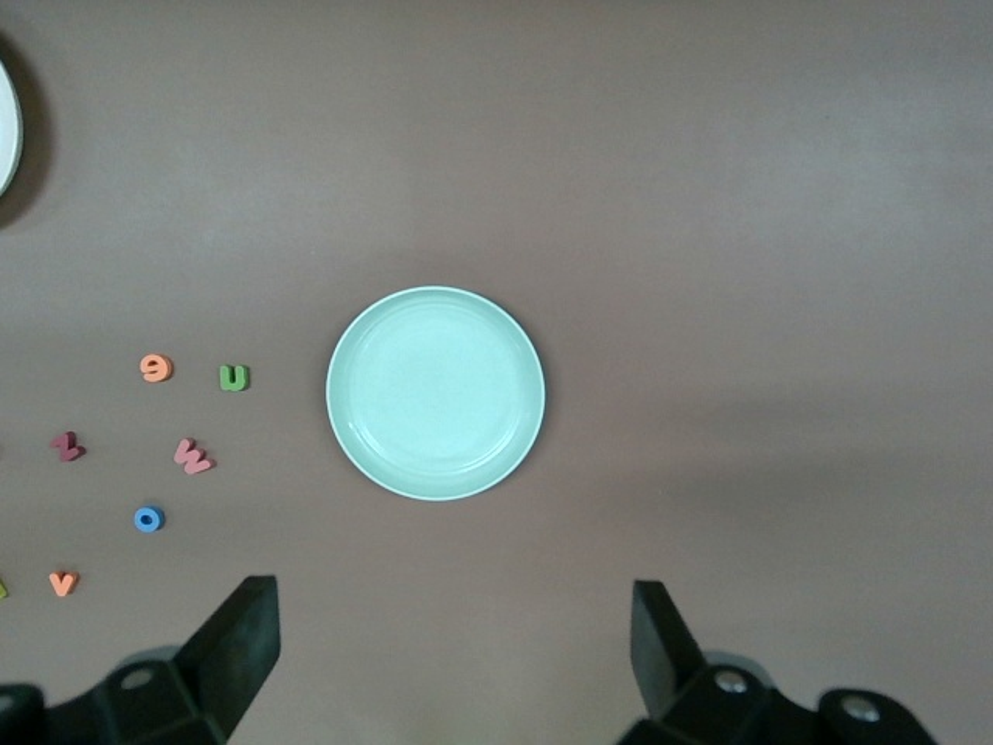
In the real world, how wide is the blue plate at [436, 384]?
~0.198 m.
How far from the camera would you say the blue plate at [436, 384] is?
~0.567 m.
